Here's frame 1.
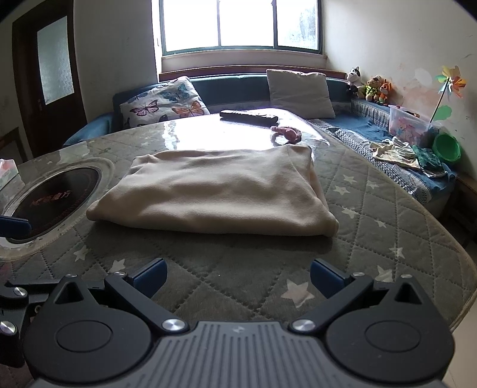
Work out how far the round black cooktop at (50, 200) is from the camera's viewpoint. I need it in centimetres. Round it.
approximately 30 cm
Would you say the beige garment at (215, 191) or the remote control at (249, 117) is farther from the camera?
the remote control
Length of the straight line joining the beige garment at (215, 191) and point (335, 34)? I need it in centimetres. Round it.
approximately 299 cm
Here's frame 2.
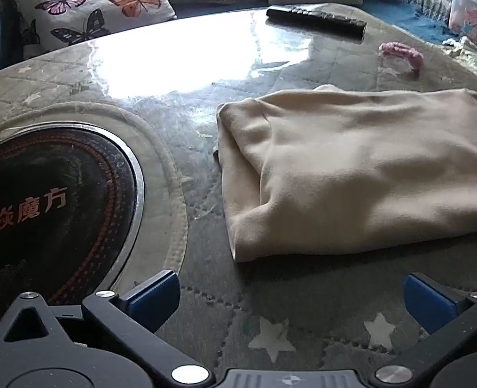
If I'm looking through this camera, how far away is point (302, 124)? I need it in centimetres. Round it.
approximately 27 cm
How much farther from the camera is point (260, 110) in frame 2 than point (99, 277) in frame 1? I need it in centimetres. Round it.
10 cm
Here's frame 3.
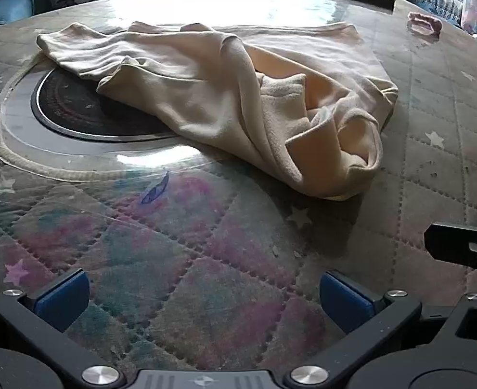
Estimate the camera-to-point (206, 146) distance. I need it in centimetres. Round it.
approximately 25 cm
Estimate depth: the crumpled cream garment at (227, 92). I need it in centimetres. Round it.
approximately 26 cm
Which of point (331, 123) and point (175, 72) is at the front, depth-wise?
point (331, 123)
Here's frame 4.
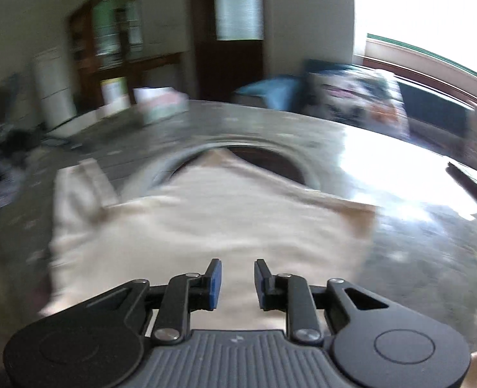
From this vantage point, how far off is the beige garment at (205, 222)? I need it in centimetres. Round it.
approximately 28 cm
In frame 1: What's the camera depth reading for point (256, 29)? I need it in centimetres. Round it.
approximately 208 cm
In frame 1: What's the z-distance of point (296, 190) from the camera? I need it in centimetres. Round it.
approximately 23 cm
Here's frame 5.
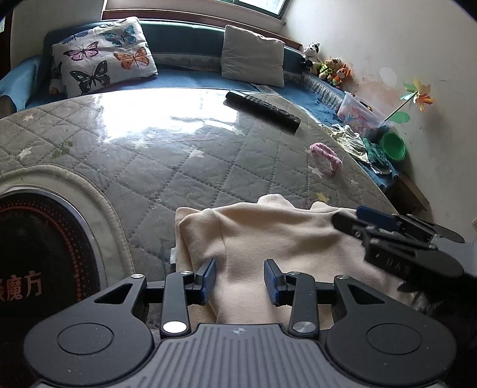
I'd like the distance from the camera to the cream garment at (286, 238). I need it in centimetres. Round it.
approximately 20 cm
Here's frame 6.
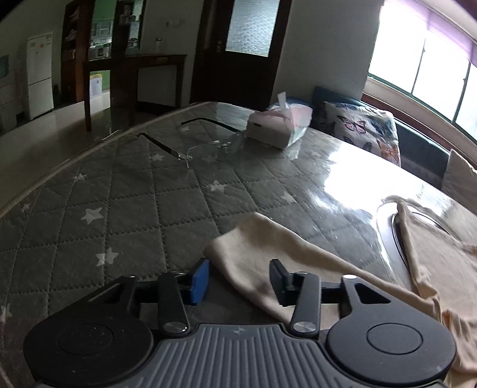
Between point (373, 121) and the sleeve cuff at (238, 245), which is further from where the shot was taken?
point (373, 121)
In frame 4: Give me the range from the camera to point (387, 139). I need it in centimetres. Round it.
approximately 48 cm
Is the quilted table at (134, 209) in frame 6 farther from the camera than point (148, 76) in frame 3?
no
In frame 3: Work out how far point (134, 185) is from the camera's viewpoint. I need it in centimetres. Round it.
approximately 22 cm
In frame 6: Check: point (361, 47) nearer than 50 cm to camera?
no
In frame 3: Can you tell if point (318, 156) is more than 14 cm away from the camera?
yes
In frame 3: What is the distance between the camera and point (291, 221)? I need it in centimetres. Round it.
approximately 20 cm
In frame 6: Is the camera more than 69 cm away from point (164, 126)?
no
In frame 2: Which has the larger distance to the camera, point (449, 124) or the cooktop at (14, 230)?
point (449, 124)
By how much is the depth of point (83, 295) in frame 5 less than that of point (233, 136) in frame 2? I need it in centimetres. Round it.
13 cm
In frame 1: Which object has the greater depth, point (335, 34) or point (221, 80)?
point (335, 34)
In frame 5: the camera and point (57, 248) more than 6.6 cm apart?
yes
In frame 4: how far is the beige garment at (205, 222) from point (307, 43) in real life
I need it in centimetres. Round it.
approximately 195 cm
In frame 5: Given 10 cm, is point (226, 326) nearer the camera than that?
yes
